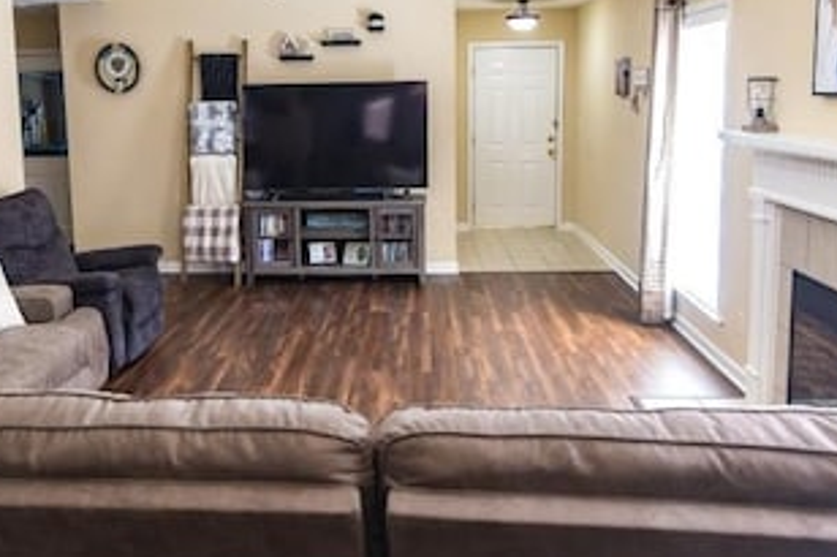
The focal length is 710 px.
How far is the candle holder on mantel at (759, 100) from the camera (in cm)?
344.1
